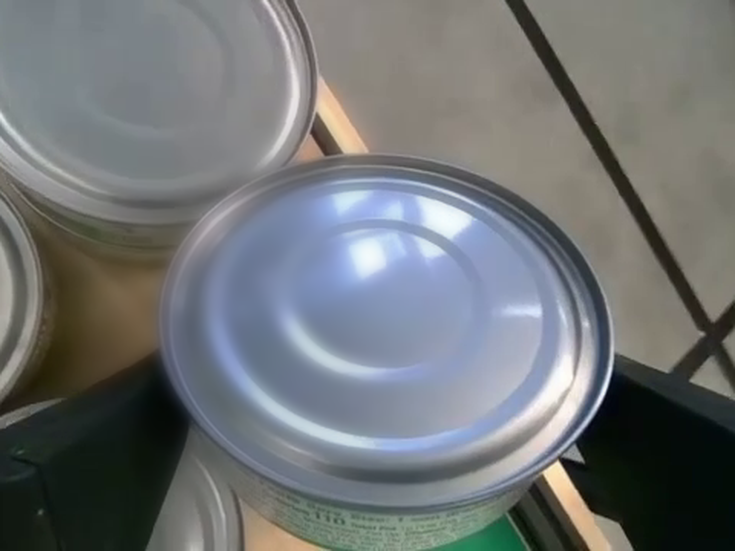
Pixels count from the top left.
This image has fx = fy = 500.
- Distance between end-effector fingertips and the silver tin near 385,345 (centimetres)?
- 2.1 centimeters
